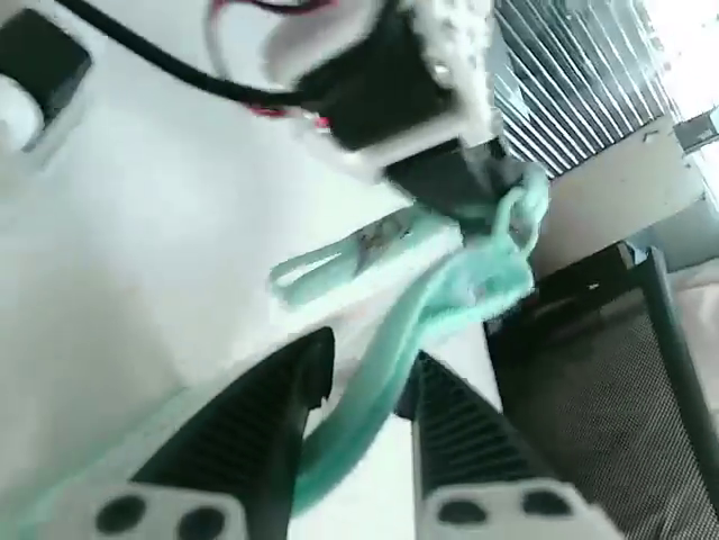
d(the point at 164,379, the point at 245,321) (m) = 0.06
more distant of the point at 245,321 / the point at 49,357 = point at 245,321
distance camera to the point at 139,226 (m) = 0.29
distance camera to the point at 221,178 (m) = 0.34
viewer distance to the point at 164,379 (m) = 0.28
